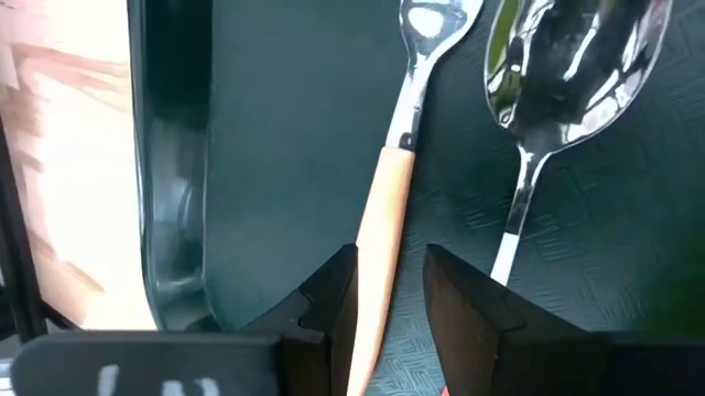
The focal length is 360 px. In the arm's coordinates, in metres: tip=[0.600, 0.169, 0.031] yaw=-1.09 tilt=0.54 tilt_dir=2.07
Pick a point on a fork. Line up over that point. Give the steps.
Fork: at (379, 224)
Going straight down, the gripper lands at: (400, 245)
Offset right in the image ~ -0.007 m
Offset up in the image ~ 0.007 m
Image right, in the arm's axes = (cos(yaw), sin(yaw)) = (cos(-1.09), sin(-1.09)) = (0.462, -0.887)
Image up, in the arm's axes = (-sin(yaw), cos(yaw)) = (0.887, 0.462)
Move = offset right * image right + offset up * image up = -0.007 * (0.462, -0.887) + 0.007 * (0.887, 0.462) = (0.003, 0.009) m
Goal = tip + move = (0.600, 0.169) + (0.003, 0.009) = (0.603, 0.178) m
Distance to move = sqrt(0.003**2 + 0.009**2) = 0.009 m
Already lined up (within 0.02 m)? 0.009 < 0.02, so yes
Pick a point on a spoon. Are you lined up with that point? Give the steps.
Spoon: at (567, 55)
Going straight down, the gripper lands at: (400, 245)
Offset right in the image ~ 0.037 m
Offset up in the image ~ 0.058 m
Image right, in the arm's axes = (cos(yaw), sin(yaw)) = (cos(-1.09), sin(-1.09)) = (0.462, -0.887)
Image up, in the arm's axes = (-sin(yaw), cos(yaw)) = (0.887, 0.462)
Move = offset right * image right + offset up * image up = 0.037 * (0.462, -0.887) + 0.058 * (0.887, 0.462) = (0.069, -0.006) m
Goal = tip + move = (0.600, 0.169) + (0.069, -0.006) = (0.669, 0.163) m
Distance to move = sqrt(0.069**2 + (-0.006)**2) = 0.069 m
Lined up (within 0.02 m)? 0.069 >= 0.02, so no
